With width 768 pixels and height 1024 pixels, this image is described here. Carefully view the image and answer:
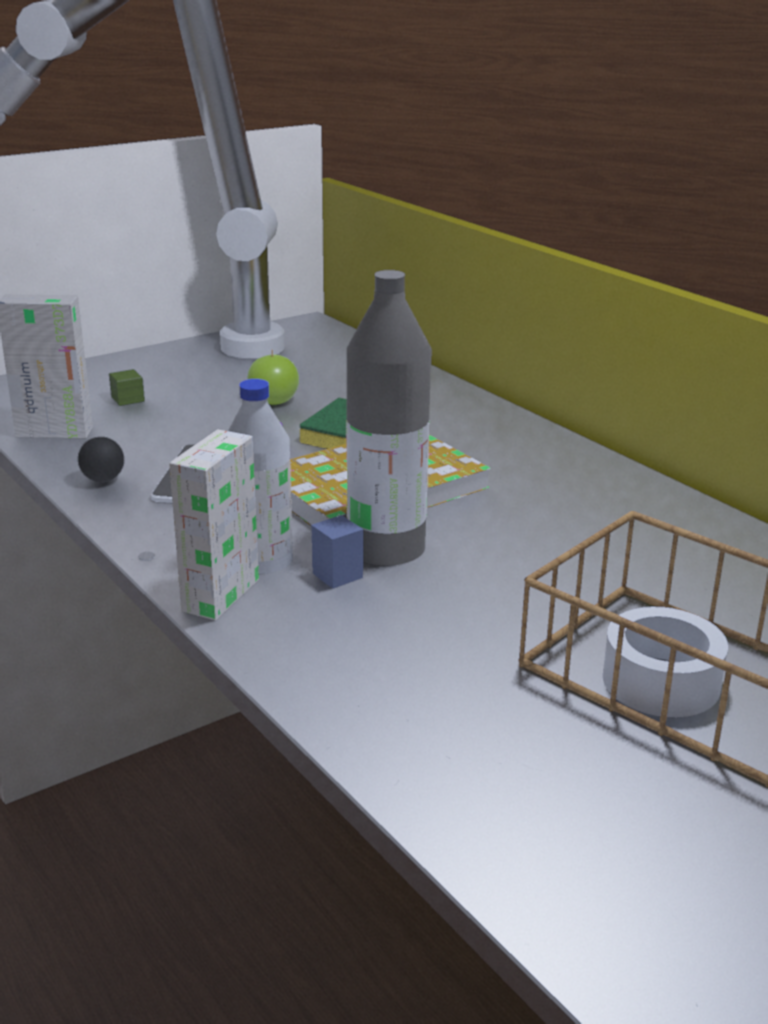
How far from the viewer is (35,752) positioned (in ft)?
6.833

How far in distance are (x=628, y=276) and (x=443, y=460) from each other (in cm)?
33.2

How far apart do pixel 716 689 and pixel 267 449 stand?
0.495m

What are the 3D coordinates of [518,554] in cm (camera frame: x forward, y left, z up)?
(130.0, -15.0, -4.7)

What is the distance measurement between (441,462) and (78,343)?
1.644 feet

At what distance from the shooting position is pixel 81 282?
1797 millimetres

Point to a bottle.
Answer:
(388,426)

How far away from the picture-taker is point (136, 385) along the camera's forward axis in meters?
1.671

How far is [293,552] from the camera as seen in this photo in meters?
1.299

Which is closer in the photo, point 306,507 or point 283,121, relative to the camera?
point 306,507

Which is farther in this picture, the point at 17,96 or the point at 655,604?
the point at 17,96

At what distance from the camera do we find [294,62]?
14.859 feet

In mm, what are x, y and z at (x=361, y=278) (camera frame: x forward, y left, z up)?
(1958, 38, 391)

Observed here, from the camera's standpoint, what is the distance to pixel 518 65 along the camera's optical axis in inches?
165.74

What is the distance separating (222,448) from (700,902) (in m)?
0.596

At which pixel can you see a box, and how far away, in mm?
[215,522], 1133 mm

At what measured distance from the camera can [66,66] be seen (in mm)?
4922

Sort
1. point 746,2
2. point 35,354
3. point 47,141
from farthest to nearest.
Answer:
point 47,141
point 746,2
point 35,354

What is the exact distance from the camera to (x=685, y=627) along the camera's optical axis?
109.5 cm
